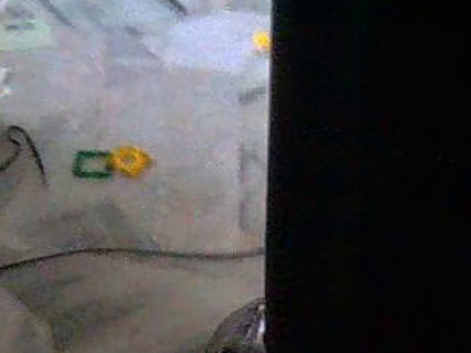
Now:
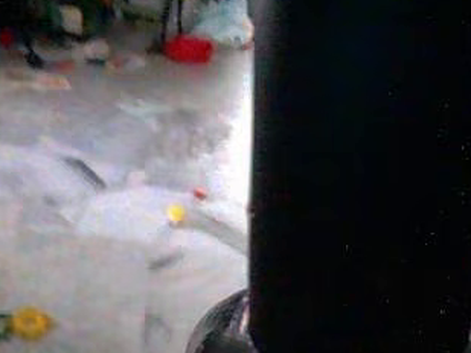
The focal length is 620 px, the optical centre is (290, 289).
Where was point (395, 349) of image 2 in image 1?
on the gripper
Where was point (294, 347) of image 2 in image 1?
on the gripper
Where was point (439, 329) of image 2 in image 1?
on the gripper
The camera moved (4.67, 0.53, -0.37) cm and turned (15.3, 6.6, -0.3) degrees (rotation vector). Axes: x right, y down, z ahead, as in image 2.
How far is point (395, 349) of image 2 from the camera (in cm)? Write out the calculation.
Same point in image 1: it moves with the camera, so can't triangulate
Depth ≈ 6.2 cm
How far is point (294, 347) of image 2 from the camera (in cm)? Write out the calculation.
Same point in image 1: it moves with the camera, so can't triangulate
Depth ≈ 6.3 cm
